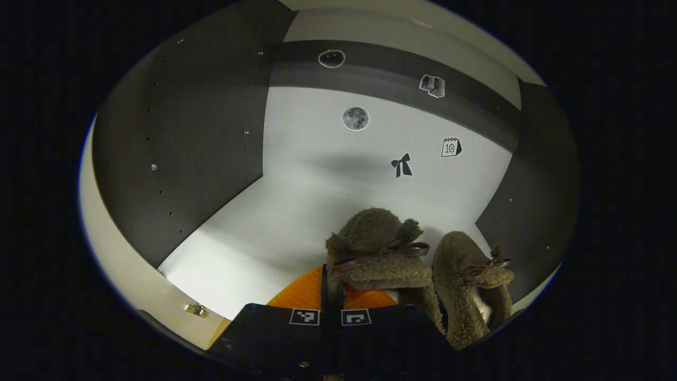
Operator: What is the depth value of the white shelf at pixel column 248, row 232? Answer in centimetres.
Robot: about 20.5 centimeters
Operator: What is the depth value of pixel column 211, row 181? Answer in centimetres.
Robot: about 18.5 centimeters
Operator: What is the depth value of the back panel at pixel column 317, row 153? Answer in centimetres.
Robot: about 28.7 centimeters
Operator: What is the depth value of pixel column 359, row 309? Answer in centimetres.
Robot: about 6.5 centimeters
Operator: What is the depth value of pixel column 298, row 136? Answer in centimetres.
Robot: about 27.3 centimeters
